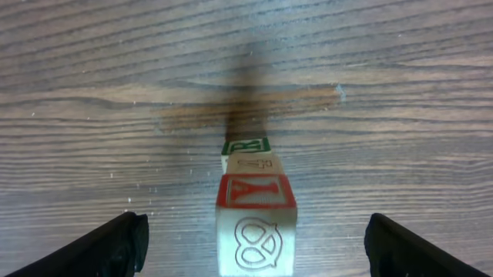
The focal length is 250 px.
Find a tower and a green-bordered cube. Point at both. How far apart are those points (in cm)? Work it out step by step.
Tower: pixel (254, 211), depth ≈ 9.0 cm
Green-bordered cube: pixel (246, 145), depth ≈ 16.1 cm
Offset in the image plane ≈ 2.3 cm
Depth offset = 16.1 - 9.0 = 7.1 cm
Total distance = √(offset in the image plane² + depth offset²) = √(2.3² + 7.1²) = 7.5 cm
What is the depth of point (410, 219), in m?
0.194
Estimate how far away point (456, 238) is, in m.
0.200
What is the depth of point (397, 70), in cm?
16.2
